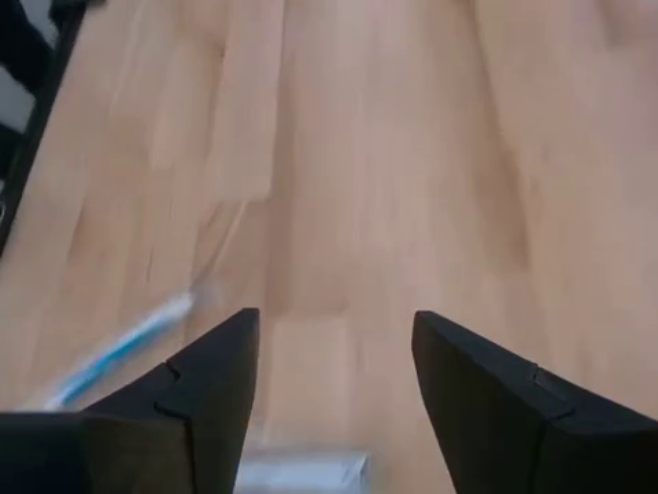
Can you tell me whether the spot at <392, 286> or the spot at <156, 379> is closer to the camera? Between the spot at <392, 286> and the spot at <156, 379>, the one closer to the camera is the spot at <156, 379>.
Which has the larger depth value, the spot at <400, 154> or the spot at <647, 389>? In this photo, of the spot at <400, 154> and the spot at <647, 389>, the more distant one is the spot at <400, 154>.
Okay, how far behind the spot at <577, 364> does the spot at <422, 255> sit? No need to be exact. The spot at <422, 255> is farther from the camera than the spot at <577, 364> by 0.04 metres.
Say the depth of the spot at <368, 30>. No need to be exact. Seen from the camera, the spot at <368, 30> lies at a depth of 0.32 metres.
